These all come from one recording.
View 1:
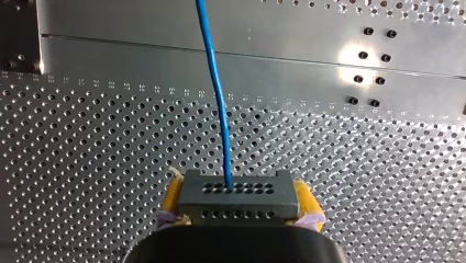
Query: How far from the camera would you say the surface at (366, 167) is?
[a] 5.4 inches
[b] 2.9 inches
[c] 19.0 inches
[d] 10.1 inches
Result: c
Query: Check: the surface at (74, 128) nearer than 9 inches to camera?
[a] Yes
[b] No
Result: b
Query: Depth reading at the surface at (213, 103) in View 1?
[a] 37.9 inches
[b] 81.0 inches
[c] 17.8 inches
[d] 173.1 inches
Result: c
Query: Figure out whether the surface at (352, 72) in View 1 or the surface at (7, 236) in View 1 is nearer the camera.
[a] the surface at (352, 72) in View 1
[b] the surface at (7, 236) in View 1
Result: a
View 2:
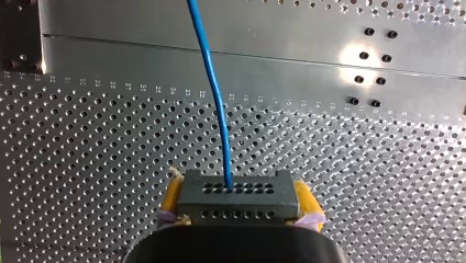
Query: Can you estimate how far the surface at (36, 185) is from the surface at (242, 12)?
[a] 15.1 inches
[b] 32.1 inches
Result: a
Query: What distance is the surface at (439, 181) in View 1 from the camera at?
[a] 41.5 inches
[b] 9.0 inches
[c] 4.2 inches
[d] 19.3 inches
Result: d
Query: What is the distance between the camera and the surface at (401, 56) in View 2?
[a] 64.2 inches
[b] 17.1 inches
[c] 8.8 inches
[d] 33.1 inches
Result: b
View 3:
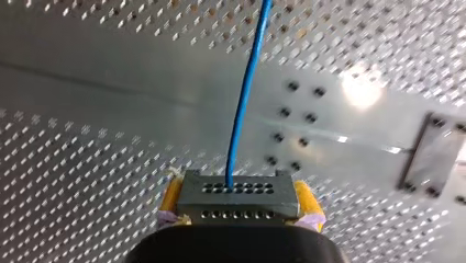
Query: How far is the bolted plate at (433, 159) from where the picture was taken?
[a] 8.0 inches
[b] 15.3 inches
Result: b
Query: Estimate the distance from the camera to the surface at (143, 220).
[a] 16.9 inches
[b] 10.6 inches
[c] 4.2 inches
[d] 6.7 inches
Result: a
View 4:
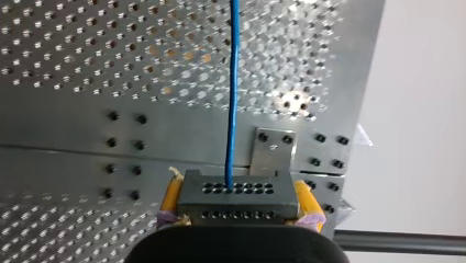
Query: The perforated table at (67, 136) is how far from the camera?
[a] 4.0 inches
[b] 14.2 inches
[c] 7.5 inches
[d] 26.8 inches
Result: b
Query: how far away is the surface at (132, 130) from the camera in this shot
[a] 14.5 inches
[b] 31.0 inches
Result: a
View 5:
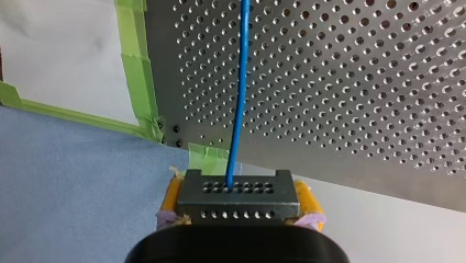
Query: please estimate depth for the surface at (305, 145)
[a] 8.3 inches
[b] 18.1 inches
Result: b
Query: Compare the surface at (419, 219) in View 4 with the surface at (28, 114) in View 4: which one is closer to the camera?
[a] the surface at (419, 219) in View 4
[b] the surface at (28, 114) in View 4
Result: b
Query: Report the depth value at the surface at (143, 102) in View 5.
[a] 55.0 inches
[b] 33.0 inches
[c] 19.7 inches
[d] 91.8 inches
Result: c
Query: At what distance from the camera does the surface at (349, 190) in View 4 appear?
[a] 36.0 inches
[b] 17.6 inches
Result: b
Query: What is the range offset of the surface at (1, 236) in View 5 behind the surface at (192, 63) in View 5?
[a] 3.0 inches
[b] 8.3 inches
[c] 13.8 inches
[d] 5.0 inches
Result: c
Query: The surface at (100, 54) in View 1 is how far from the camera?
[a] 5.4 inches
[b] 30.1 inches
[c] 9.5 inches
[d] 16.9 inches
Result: d
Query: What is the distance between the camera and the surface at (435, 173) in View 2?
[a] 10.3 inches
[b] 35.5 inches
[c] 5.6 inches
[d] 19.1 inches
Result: d
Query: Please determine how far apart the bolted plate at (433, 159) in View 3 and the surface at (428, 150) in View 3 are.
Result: 0.5 inches
